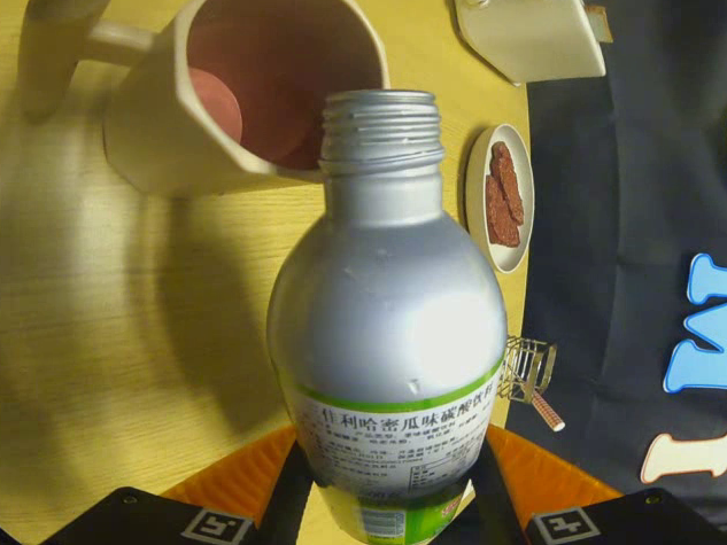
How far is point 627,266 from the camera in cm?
60.5

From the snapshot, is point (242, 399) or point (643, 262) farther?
point (643, 262)

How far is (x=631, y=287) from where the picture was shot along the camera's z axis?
0.604 metres

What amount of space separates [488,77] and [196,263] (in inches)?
19.51

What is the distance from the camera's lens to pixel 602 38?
1.157ft

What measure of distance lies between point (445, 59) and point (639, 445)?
2.994 ft

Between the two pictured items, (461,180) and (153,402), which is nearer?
(153,402)

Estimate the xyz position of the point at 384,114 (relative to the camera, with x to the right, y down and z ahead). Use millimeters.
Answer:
(4, -39, 74)

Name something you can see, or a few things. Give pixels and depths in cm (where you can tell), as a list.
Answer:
- cup (249,82)
- worktop (54,311)
- bottle (387,311): 7.5 cm

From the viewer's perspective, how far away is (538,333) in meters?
0.723

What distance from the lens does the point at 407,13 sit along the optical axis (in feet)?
1.074

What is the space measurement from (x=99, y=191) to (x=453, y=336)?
0.655 ft

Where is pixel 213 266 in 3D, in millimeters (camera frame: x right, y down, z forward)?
(-94, -4, 221)

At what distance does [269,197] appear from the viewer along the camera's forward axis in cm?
24.6

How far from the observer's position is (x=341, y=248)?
3.19 inches

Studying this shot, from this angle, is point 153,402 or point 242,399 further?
point 242,399

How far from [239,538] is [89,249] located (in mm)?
180

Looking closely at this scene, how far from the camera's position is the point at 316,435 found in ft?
0.307
